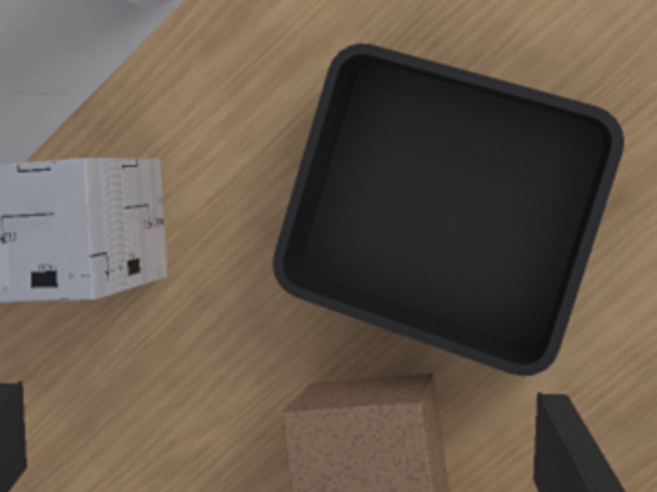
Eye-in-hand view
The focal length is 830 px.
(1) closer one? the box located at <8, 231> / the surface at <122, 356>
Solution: the box located at <8, 231>
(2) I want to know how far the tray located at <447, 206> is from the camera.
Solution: about 41 centimetres
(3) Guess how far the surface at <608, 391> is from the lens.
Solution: about 41 centimetres
